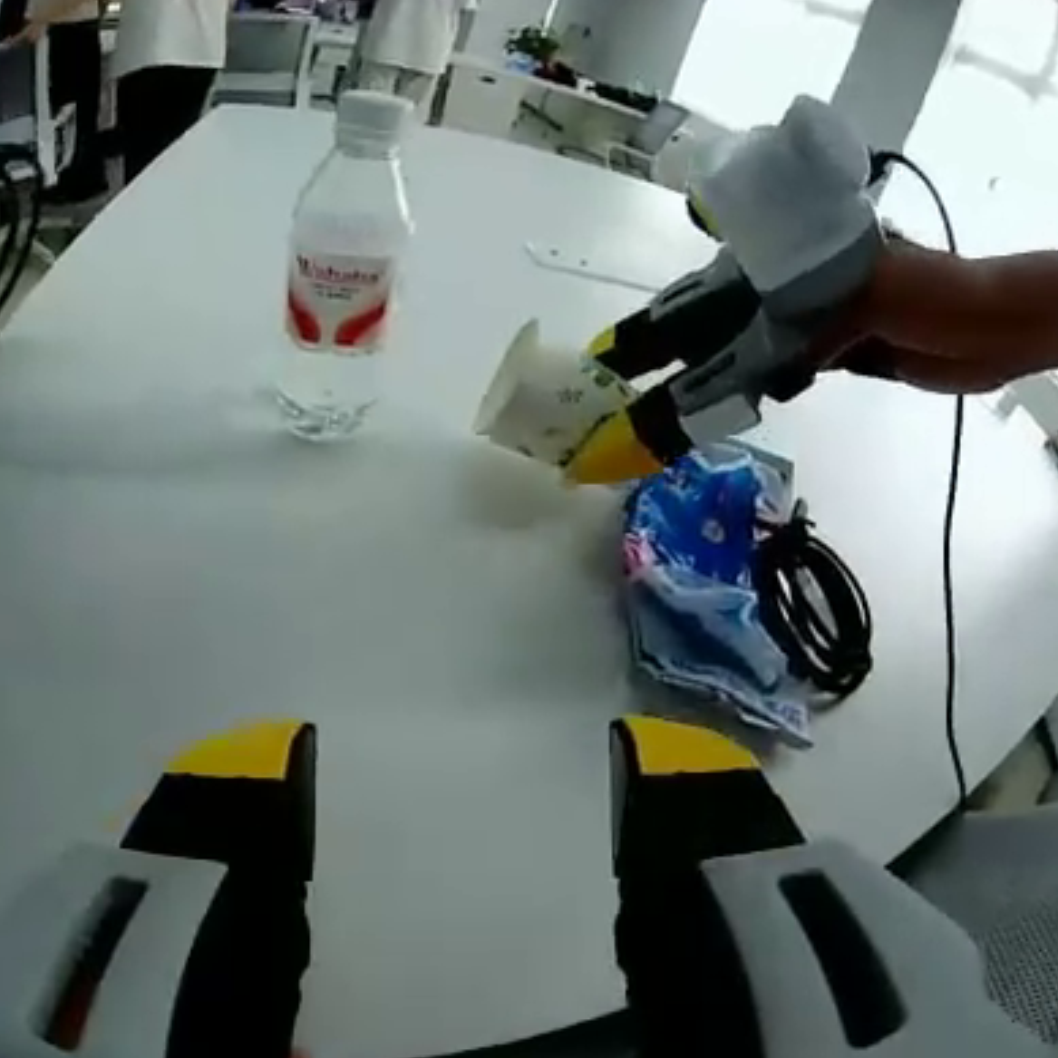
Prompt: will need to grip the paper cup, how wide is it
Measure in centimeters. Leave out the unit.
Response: 5.4

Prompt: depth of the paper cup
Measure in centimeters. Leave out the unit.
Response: 26.4

